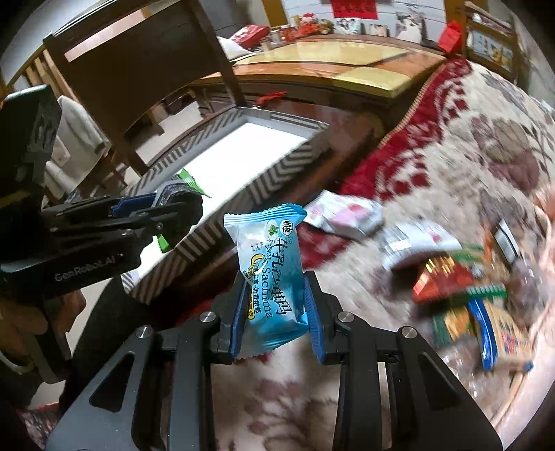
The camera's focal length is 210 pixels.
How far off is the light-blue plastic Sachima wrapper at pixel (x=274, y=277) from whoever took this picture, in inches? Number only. 3.9
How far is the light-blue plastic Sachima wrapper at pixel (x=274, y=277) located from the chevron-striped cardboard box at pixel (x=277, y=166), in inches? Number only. 6.6
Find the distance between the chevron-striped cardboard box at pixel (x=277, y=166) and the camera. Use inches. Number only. 9.4
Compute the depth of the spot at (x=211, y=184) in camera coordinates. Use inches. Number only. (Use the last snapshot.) 12.1
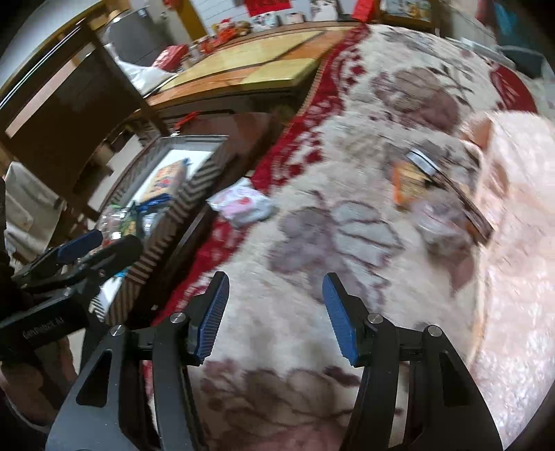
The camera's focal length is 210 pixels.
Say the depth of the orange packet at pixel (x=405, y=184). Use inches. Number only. 7.8
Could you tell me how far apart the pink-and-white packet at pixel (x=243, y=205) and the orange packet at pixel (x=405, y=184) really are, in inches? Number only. 7.3
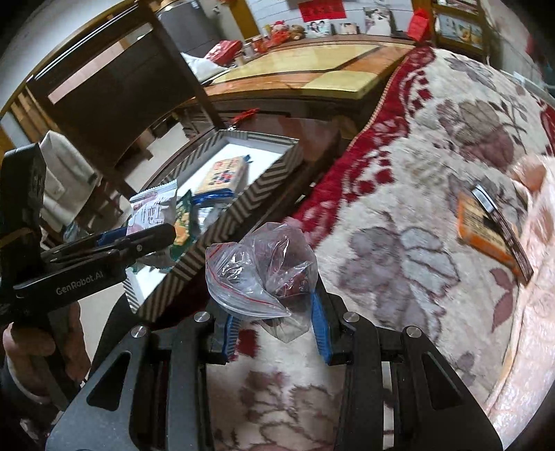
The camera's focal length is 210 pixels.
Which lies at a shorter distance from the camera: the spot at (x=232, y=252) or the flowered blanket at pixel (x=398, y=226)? spot at (x=232, y=252)
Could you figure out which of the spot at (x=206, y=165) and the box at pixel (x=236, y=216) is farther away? spot at (x=206, y=165)
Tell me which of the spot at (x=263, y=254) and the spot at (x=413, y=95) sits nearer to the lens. spot at (x=263, y=254)
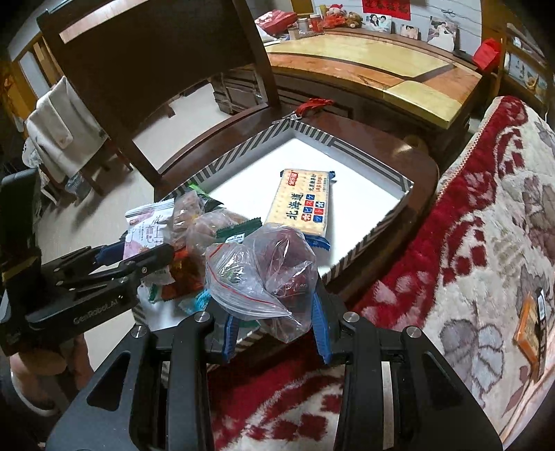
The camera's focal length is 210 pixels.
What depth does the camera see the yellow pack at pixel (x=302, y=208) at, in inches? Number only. 8.2
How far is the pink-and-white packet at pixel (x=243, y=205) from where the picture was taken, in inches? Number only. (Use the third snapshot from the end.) 9.9
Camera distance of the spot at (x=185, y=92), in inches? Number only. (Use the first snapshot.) 79.7
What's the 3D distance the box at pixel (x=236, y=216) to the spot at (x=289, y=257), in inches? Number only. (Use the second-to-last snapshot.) 6.6
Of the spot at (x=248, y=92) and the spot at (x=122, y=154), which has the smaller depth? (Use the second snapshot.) spot at (x=248, y=92)
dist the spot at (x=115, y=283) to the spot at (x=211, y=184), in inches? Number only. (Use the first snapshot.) 8.0
